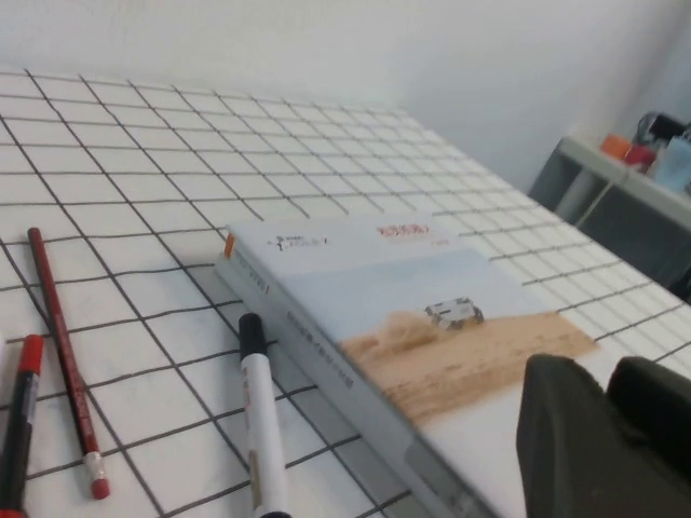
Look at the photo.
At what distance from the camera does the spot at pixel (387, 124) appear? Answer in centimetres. 84.1 cm
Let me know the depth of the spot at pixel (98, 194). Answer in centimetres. 45.7 cm
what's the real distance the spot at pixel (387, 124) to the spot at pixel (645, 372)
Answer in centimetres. 76.2 cm
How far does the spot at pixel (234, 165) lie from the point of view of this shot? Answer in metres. 0.575 m
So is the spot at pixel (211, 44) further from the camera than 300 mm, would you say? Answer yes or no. yes
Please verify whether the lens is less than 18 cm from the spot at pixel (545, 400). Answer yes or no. yes
